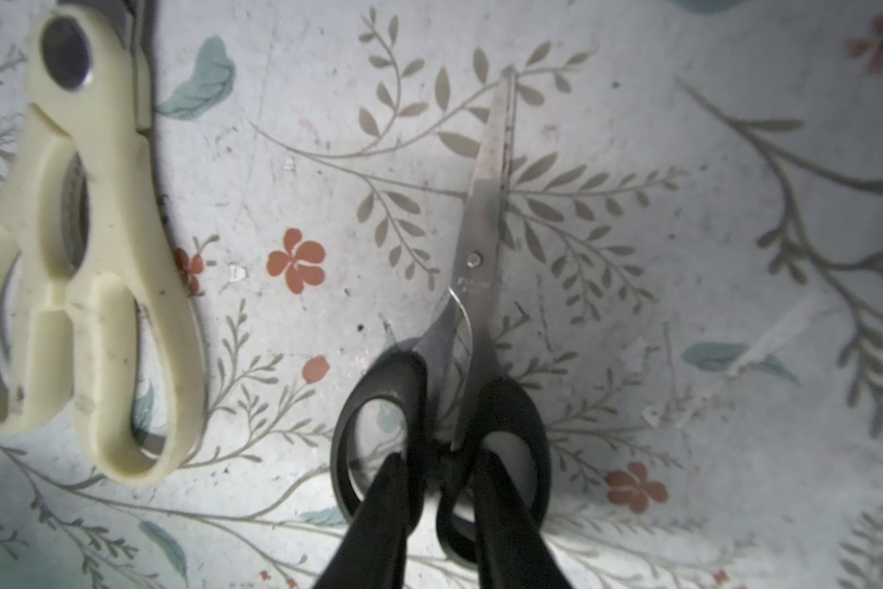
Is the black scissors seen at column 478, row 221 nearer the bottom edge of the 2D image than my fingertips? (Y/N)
N
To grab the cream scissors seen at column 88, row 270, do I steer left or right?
left
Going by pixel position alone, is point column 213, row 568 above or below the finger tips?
below
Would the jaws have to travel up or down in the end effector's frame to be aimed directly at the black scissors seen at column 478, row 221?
up
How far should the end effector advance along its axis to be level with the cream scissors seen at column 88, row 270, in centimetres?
2.1
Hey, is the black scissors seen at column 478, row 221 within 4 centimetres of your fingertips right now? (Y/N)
N
